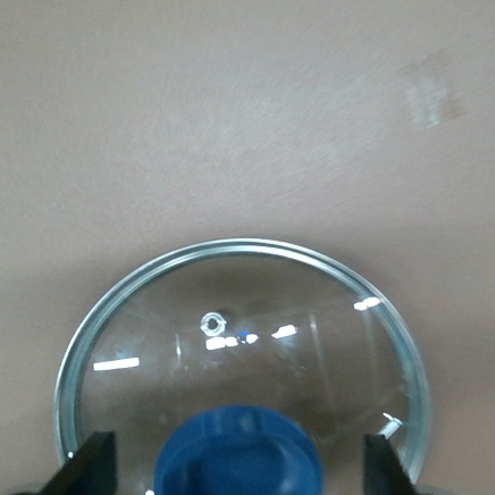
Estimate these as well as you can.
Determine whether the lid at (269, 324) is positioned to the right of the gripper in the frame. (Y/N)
Y.
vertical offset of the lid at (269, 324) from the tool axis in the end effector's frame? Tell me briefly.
That's 0.037m up, gripper frame.
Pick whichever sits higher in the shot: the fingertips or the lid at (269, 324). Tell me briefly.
In the shot, the lid at (269, 324) appears higher than the fingertips.
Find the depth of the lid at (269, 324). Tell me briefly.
Approximately 0.201m.
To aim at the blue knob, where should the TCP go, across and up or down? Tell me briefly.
0.000m left and 0.006m down, then it's aligned.
